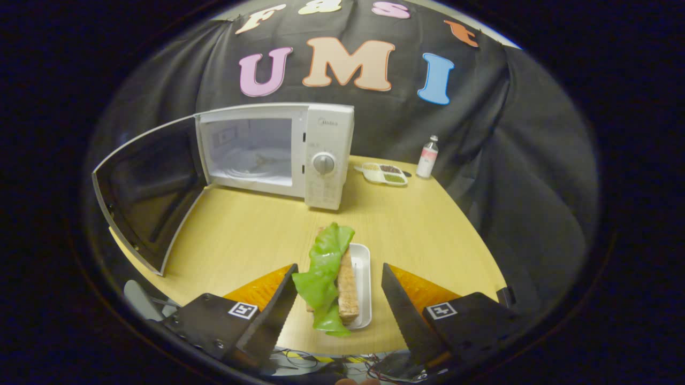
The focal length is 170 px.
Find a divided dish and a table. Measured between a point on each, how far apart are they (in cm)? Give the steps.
Divided dish: pixel (384, 174), depth ≈ 62.5 cm
Table: pixel (241, 241), depth ≈ 29.7 cm
Offset in the image plane ≈ 41.5 cm
Depth offset = 62.5 − 29.7 = 32.8 cm
Straight-line distance = √(offset in the image plane² + depth offset²) = √(41.5² + 32.8²) = 52.9 cm
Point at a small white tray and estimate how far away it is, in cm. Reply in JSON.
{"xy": [364, 278], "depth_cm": 25.2}
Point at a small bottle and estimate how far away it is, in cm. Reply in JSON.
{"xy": [426, 156], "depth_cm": 60.9}
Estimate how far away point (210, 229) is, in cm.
30.0
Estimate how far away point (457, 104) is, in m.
0.56
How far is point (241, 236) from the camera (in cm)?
30.9
